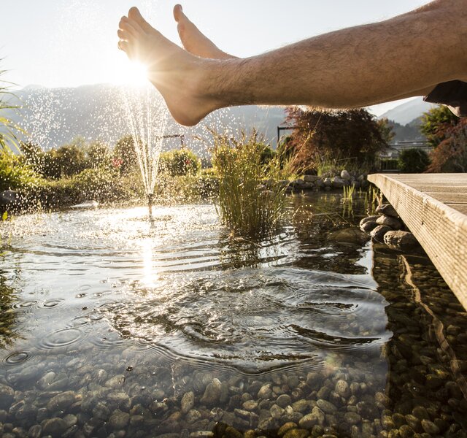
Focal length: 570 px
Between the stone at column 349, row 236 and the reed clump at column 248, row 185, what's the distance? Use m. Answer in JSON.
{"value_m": 0.82}
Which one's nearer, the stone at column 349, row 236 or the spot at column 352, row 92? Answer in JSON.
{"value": "spot at column 352, row 92"}
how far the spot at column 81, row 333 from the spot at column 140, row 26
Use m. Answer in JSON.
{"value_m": 1.46}
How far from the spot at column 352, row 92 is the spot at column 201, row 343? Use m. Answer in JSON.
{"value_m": 1.16}
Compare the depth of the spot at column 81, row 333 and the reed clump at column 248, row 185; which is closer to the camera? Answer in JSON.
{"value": "spot at column 81, row 333"}
